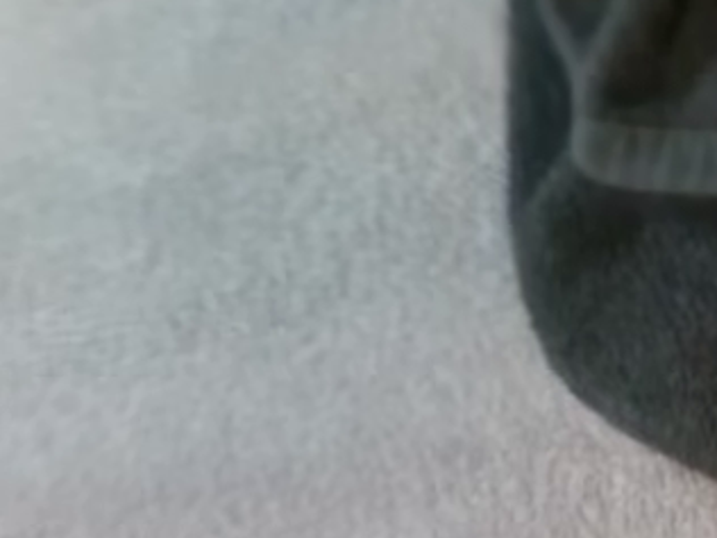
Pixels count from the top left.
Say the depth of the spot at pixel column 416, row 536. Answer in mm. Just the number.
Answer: 359
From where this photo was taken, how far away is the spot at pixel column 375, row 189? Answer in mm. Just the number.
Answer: 394
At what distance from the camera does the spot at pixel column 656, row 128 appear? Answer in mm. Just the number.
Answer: 313
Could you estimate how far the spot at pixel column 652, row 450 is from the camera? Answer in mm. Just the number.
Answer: 334
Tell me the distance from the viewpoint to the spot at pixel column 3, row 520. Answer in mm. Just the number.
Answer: 434
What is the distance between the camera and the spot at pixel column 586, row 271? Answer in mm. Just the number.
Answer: 337
